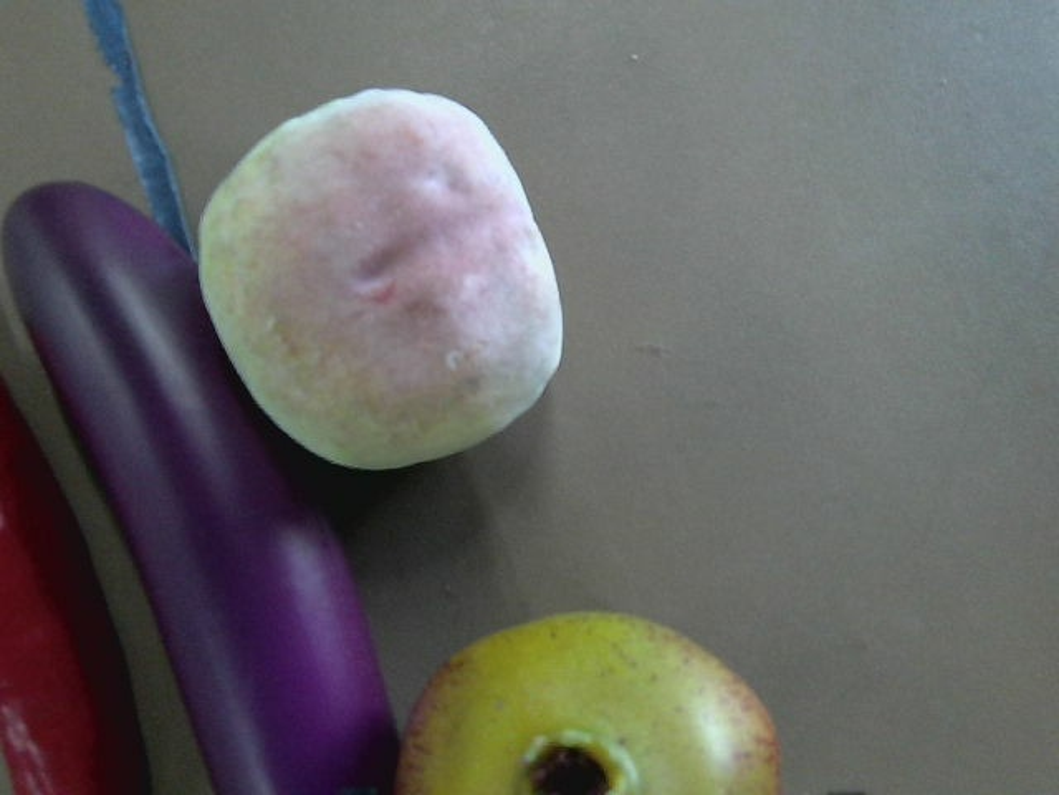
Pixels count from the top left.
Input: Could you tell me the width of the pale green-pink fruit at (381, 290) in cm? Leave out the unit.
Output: 6.5
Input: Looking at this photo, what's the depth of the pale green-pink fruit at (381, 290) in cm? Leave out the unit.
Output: 13.7
